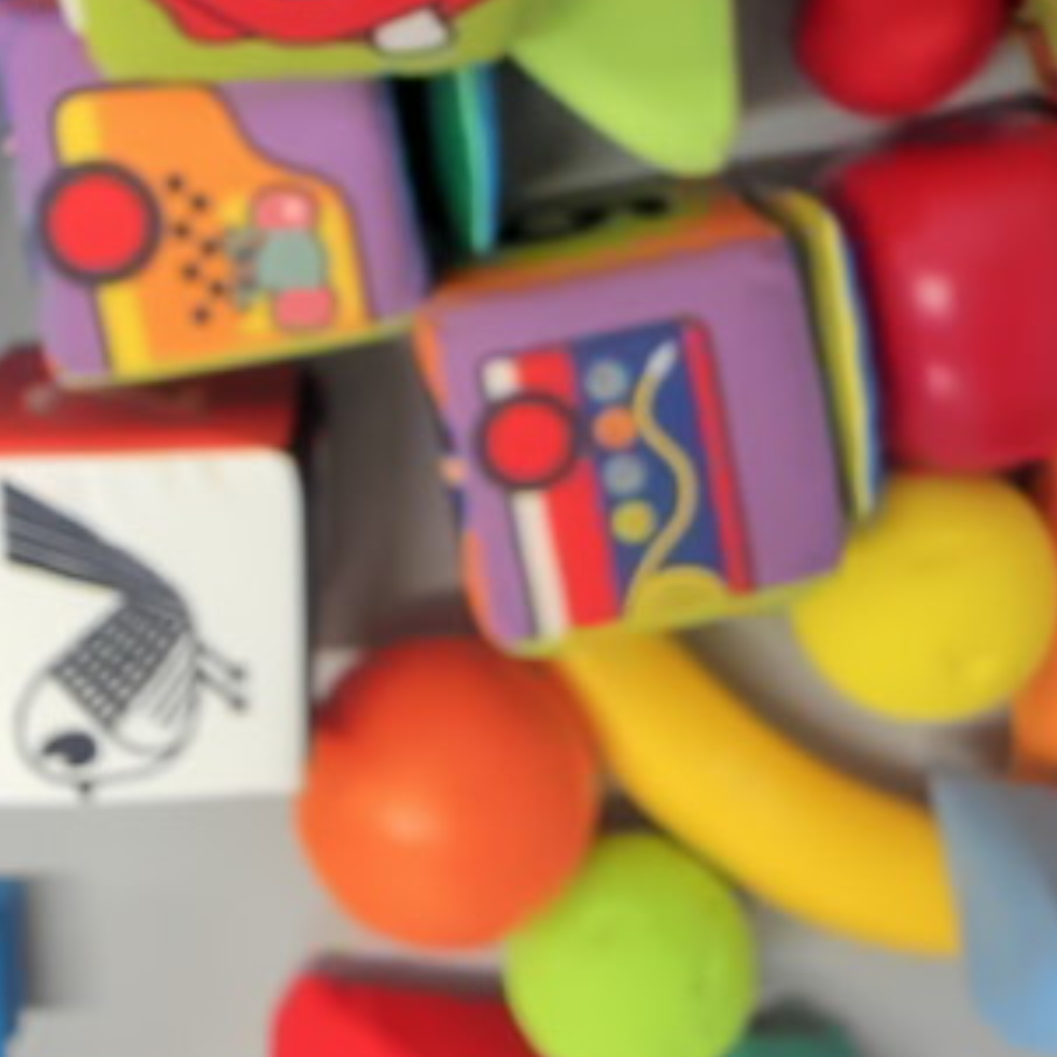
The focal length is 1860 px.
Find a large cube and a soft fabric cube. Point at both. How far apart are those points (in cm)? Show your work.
Large cube: pixel (218, 222), depth ≈ 35.2 cm
Soft fabric cube: pixel (117, 537), depth ≈ 37.0 cm
Gap across the image ≈ 6.5 cm
Depth gap = 37.0 - 35.2 = 1.8 cm
Straight-line distance = √(gap across the image² + depth gap²) = √(6.5² + 1.8²) = 6.7 cm
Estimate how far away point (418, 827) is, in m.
0.401
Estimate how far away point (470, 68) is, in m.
0.352
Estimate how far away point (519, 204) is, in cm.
42.8
